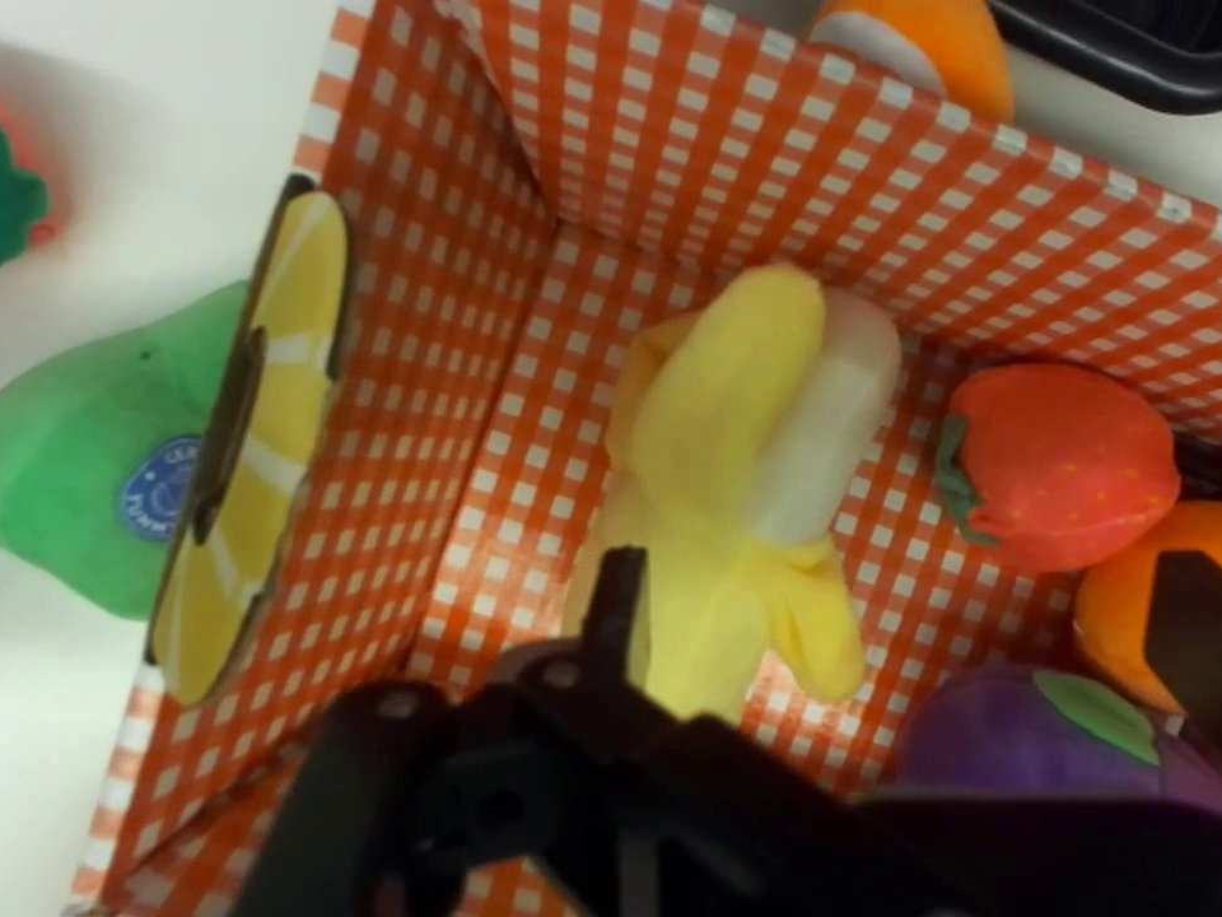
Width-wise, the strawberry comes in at 2.1 in.
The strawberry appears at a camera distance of 8.2 in.
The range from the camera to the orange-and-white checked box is 7.7 in.
